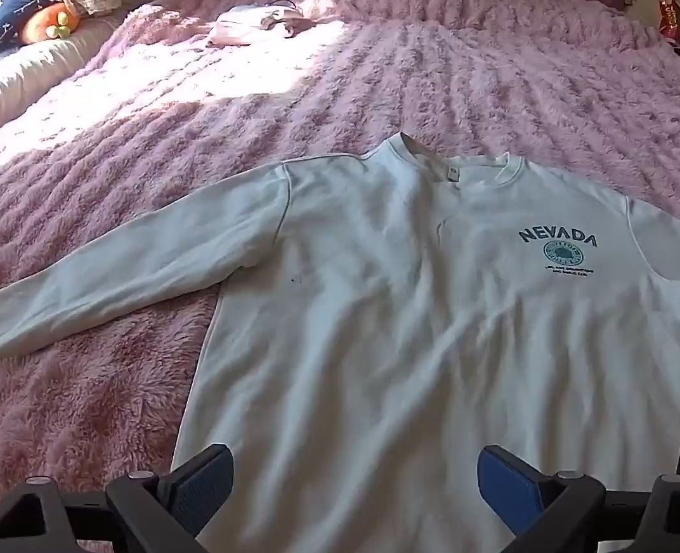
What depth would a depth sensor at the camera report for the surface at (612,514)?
3.0in.

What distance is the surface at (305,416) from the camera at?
13.3in.

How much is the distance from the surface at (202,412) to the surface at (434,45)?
46.6in.

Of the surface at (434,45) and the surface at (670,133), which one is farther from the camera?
The surface at (434,45).

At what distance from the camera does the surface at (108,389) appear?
14.5in.

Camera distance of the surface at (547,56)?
46.7in.

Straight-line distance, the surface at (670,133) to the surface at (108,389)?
42.0in.

